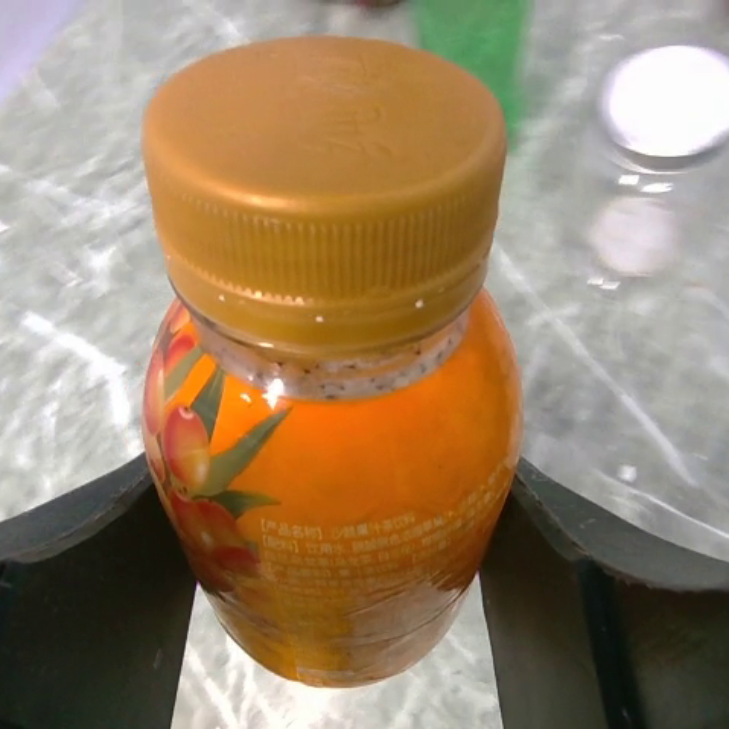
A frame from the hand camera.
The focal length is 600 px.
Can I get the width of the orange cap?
About 36mm.

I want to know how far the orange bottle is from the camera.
About 74mm.

